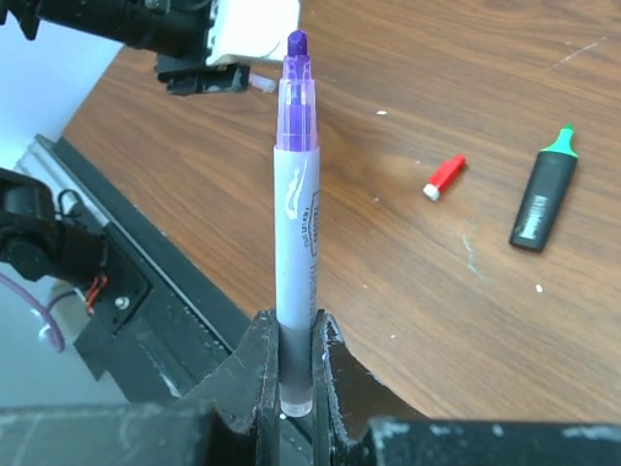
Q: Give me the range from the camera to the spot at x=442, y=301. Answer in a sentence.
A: The z-distance from the camera to the spot at x=442, y=301 is 0.369 m.
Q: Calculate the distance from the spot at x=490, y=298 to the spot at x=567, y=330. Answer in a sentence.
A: distance from the spot at x=490, y=298 to the spot at x=567, y=330 is roughly 0.055 m
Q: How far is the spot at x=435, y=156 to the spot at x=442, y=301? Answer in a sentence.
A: In the real scene, the spot at x=435, y=156 and the spot at x=442, y=301 are separated by 0.127 m, point to point.
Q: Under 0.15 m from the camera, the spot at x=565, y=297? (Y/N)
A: N
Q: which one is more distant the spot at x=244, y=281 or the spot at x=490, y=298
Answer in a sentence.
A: In terms of distance to the camera, between the spot at x=244, y=281 and the spot at x=490, y=298 the larger belongs to the spot at x=244, y=281.
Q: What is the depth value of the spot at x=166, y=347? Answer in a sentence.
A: Looking through the camera, the spot at x=166, y=347 is about 0.476 m away.
